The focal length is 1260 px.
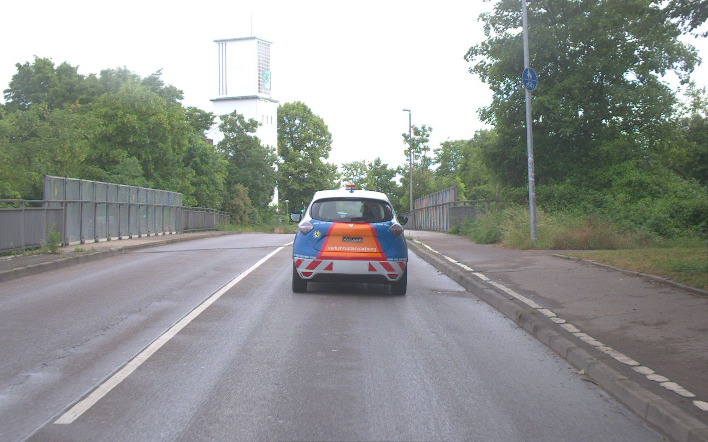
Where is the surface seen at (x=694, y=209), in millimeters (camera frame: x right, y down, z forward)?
(9724, -206, 35889)

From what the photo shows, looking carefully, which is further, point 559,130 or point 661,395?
point 559,130

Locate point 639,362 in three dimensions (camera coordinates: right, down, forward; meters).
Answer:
(2.36, 1.19, 10.36)

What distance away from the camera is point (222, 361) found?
1113 cm

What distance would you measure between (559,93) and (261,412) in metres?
32.5

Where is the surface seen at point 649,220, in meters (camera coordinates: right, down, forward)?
(8.10, 0.12, 34.29)

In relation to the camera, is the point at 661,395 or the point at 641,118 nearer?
the point at 661,395

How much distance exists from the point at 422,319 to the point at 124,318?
11.6 ft

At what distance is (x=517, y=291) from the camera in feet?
58.2

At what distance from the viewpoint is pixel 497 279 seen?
2055 cm

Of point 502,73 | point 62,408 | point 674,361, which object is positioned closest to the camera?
point 62,408

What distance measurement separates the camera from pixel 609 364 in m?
10.6

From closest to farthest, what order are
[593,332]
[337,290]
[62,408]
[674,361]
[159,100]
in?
1. [62,408]
2. [674,361]
3. [593,332]
4. [337,290]
5. [159,100]

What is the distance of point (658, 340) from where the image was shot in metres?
11.8

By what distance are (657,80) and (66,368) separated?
34653mm

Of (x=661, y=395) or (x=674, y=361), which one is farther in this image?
(x=674, y=361)

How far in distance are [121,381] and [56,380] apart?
0.54 meters

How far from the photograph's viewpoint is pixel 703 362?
10.2 m

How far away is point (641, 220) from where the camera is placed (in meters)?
34.1

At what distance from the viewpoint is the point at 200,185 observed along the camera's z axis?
65573 millimetres

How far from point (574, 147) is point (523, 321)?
2640 cm

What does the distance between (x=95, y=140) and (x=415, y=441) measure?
5548cm

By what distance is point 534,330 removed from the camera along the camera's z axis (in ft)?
45.9
